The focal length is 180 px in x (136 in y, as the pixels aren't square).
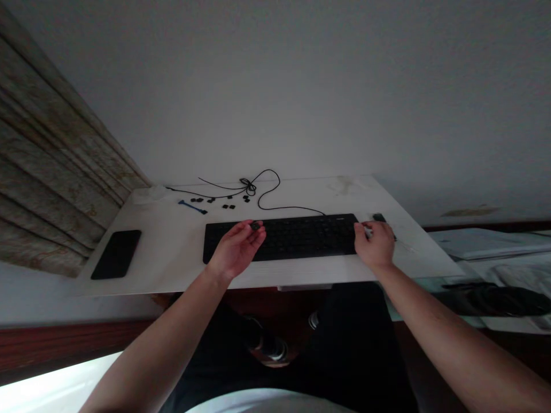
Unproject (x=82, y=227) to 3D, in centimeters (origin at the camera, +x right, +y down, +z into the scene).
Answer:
(-48.0, 6.9, 38.0)

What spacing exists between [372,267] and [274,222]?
24.9 cm

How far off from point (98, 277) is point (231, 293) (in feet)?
2.124

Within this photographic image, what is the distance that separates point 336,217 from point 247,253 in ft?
0.982

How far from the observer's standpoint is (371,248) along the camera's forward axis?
0.419 m

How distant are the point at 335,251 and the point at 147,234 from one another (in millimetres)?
503

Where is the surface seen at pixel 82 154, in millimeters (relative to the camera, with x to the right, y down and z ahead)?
(-453, -163, 358)

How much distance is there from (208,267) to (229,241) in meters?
0.067

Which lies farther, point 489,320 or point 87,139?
point 489,320

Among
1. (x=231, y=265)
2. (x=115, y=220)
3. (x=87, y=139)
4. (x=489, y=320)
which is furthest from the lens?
(x=489, y=320)

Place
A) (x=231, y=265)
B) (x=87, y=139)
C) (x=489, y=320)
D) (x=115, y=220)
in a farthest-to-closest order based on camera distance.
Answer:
(x=489, y=320)
(x=115, y=220)
(x=87, y=139)
(x=231, y=265)

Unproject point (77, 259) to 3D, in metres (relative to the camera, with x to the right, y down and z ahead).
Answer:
(-0.480, 0.172, 0.369)

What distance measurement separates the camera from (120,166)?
1.524 ft

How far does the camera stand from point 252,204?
1.859 ft

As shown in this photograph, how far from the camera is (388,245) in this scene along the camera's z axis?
41.6 centimetres

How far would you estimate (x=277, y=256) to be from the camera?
431 mm

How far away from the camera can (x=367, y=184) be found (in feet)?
2.110

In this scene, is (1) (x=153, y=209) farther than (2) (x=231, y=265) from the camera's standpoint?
Yes

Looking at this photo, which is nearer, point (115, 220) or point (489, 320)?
point (115, 220)

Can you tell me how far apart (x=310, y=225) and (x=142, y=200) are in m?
0.537

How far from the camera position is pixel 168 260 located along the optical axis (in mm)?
405

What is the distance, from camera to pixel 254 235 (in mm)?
364

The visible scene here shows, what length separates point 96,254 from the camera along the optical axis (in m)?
0.402
